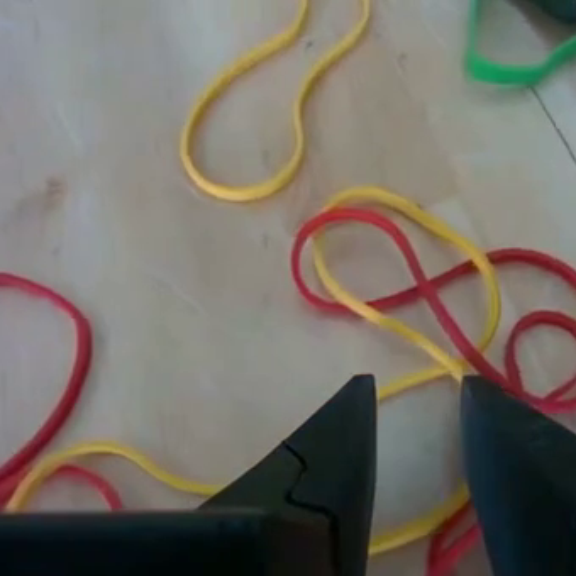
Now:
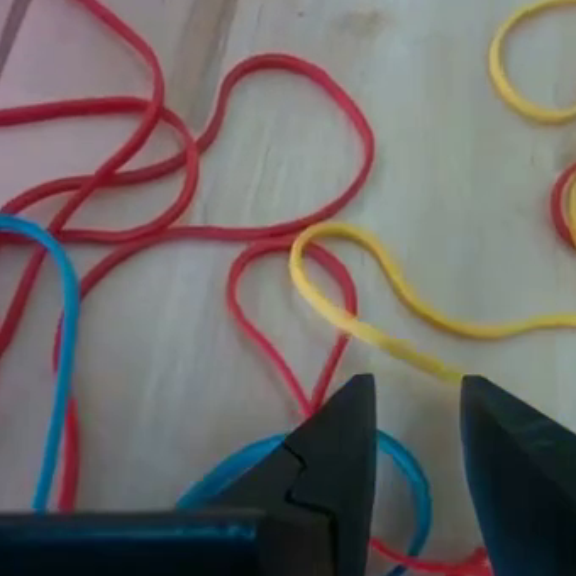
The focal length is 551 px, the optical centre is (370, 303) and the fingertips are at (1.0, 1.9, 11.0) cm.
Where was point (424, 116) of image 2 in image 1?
[133, 259]
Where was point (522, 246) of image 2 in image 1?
[283, 334]
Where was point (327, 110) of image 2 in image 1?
[28, 308]
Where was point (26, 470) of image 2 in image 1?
out of view
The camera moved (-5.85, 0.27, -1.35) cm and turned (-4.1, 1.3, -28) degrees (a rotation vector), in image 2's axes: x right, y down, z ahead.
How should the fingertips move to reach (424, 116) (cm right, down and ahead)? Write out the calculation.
In image 1: (133, 259)
Lens distortion: small
With the camera's turn undone = (133, 259) rotated by (4.1, -1.3, 28) degrees = (174, 108)
Parallax in x = 174 − 424 = -250 px
Pixels from centre = 174 − 370 = -196 px
Depth = (focal length × move right − pixels from centre × move ahead) ÷ parallax = (551 × (-5.85) − (-196) × (-1.35)) ÷ (-250) = (-3223.35 − 264.6) ÷ (-250) = -3487.95 ÷ (-250) = 14.0 cm
Right of the camera = (x − centre x) × depth ÷ focal length = (424 − 370) × 14.0 ÷ 551 = 1.4 cm
Down from the camera = (y − centre y) × depth ÷ focal length = (116 − 303) × 14.0 ÷ 551 = -4.8 cm
From the fingertips = (right, down, depth) − fingertips = (1.4, -4.8, 14.0) − (1.0, 1.9, 11.0) = (0.4, -6.7, 3.0) cm
Between the fingers? no
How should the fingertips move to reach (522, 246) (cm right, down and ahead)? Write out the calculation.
In image 1: (283, 334)
Lens distortion: small
With the camera's turn undone = (283, 334) rotated by (4.1, -1.3, 28) degrees = (276, 248)
Parallax in x = 276 − 522 = -246 px
Pixels from centre = 276 − 370 = -94 px
Depth = (focal length × move right − pixels from centre × move ahead) ÷ parallax = (551 × (-5.85) − (-94) × (-1.35)) ÷ (-246) = (-3223.35 − 126.9) ÷ (-246) = -3350.25 ÷ (-246) = 13.6 cm
Right of the camera = (x − centre x) × depth ÷ focal length = (522 − 370) × 13.6 ÷ 551 = 3.8 cm
Down from the camera = (y − centre y) × depth ÷ focal length = (246 − 303) × 13.6 ÷ 551 = -1.4 cm
From the fingertips = (right, down, depth) − fingertips = (3.8, -1.4, 13.6) − (1.0, 1.9, 11.0) = (2.8, -3.3, 2.6) cm
Between the fingers? no
